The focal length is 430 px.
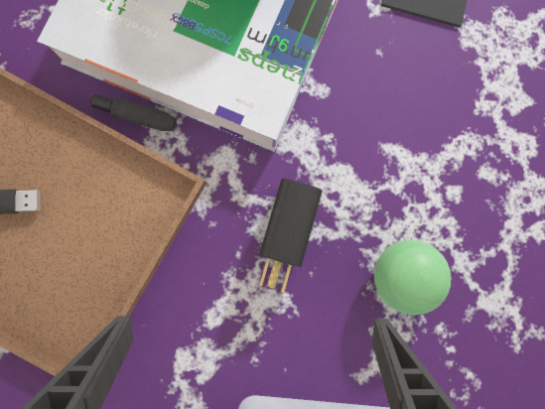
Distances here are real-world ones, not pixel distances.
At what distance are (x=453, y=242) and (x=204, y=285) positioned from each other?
0.523ft

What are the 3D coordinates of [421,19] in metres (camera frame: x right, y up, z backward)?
(0.102, 0.126, -0.287)

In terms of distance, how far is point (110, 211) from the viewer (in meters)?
0.26

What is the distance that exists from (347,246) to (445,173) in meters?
0.08

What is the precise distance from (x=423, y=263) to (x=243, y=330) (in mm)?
113

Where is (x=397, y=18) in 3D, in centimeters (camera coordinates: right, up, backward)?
(8.5, 12.6, -28.6)

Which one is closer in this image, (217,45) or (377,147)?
(217,45)

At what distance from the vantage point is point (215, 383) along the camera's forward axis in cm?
25.8

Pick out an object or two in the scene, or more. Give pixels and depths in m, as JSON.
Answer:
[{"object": "USB stick", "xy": [3, 202], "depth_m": 0.252}, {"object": "ball", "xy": [412, 277], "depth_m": 0.226}, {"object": "tray", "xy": [76, 226], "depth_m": 0.262}, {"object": "charger", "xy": [289, 227], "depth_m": 0.230}, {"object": "plug", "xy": [135, 112], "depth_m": 0.261}]

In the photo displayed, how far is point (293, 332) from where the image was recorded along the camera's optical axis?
26.2cm

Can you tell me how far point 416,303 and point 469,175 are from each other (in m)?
0.10

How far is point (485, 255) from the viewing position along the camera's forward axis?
0.889ft

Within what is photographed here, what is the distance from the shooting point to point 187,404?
0.26 m

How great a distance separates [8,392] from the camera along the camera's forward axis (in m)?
0.25

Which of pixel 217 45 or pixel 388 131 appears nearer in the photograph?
pixel 217 45

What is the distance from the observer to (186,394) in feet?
0.84

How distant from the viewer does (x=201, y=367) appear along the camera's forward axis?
25.8 centimetres
